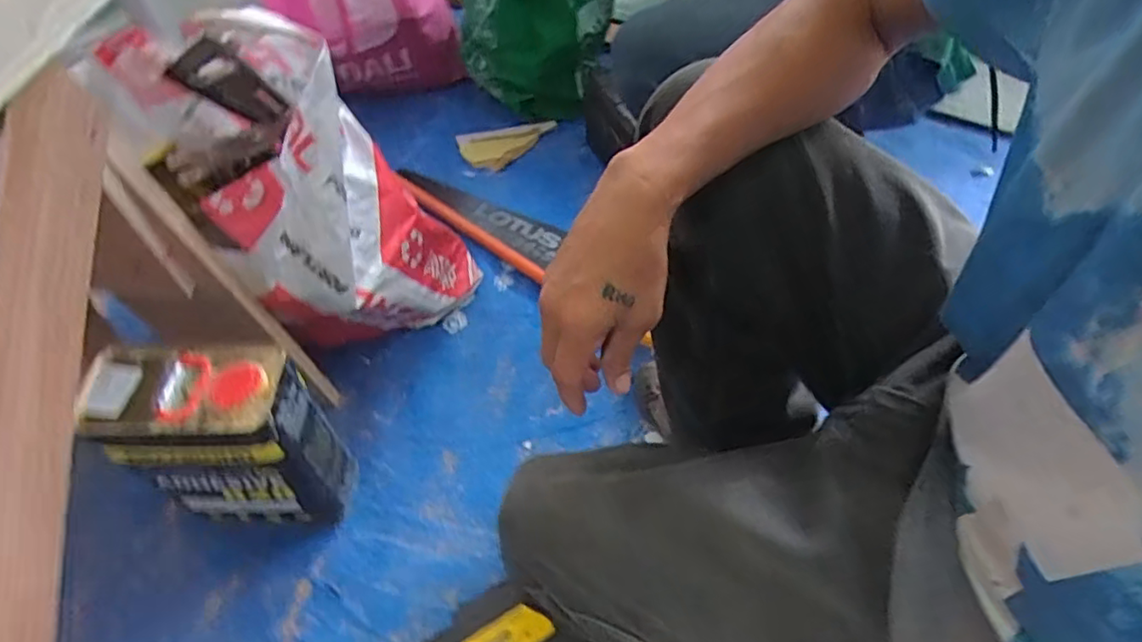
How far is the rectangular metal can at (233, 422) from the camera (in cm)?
63.5
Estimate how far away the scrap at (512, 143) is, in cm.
110.9
